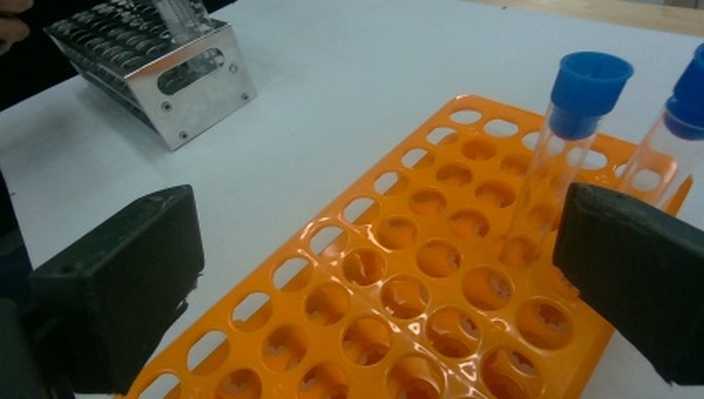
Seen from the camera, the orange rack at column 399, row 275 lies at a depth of 14.9 cm.
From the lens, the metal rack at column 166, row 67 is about 29.1 cm away.
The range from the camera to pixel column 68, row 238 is 27.3 cm.
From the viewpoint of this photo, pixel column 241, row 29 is 49.5 cm away.
